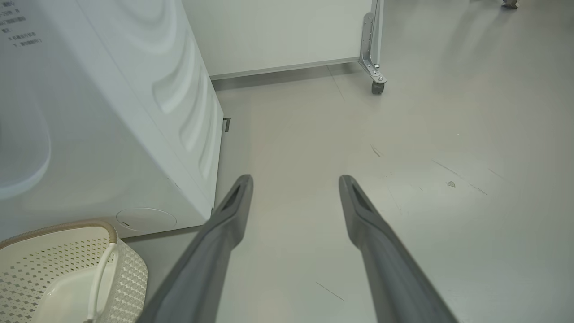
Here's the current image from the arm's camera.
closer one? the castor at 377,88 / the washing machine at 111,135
The washing machine
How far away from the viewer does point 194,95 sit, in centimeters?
~50.4 centimeters
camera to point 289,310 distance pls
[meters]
~0.379 meters
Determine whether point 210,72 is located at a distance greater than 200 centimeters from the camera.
No
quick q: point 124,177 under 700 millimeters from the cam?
Yes
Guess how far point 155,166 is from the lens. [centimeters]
~32.4 centimeters
